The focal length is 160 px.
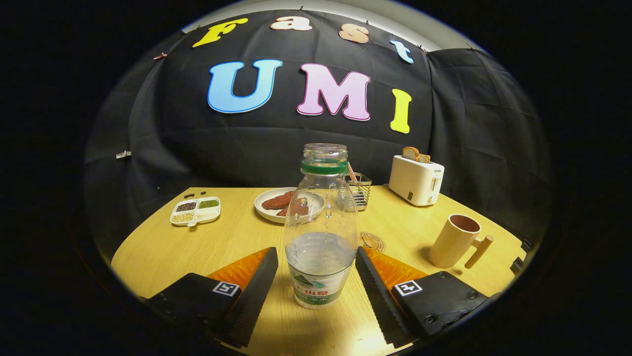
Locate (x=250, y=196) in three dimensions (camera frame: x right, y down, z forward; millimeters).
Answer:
(-229, 44, 492)

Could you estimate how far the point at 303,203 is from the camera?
0.332 feet

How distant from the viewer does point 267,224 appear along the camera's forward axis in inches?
13.38

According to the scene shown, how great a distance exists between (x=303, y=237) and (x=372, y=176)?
2.299 ft

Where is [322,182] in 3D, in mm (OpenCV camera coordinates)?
(1, -2, 99)

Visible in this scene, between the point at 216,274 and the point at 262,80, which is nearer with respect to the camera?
the point at 216,274

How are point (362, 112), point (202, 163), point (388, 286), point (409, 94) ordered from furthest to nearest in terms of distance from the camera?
point (409, 94) > point (362, 112) > point (202, 163) > point (388, 286)

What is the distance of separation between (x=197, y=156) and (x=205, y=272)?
21.40 inches

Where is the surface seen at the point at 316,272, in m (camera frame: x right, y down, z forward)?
(-0.003, 0.073, 0.101)

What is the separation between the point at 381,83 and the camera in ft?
2.072

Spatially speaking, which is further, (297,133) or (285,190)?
(297,133)

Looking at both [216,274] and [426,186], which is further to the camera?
[426,186]

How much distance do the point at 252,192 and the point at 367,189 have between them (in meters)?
0.378

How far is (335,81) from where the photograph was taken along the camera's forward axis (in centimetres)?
55.5

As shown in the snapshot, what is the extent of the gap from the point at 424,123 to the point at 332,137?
69.4cm

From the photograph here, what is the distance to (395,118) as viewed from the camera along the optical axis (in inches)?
28.11

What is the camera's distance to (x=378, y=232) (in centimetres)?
32.6

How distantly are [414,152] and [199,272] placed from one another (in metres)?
0.666

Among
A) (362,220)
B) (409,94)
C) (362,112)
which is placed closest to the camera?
(362,220)

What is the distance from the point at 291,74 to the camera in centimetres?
49.5

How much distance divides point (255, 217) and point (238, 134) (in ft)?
1.230

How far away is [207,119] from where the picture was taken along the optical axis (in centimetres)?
46.3

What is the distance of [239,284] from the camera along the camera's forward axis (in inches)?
2.96
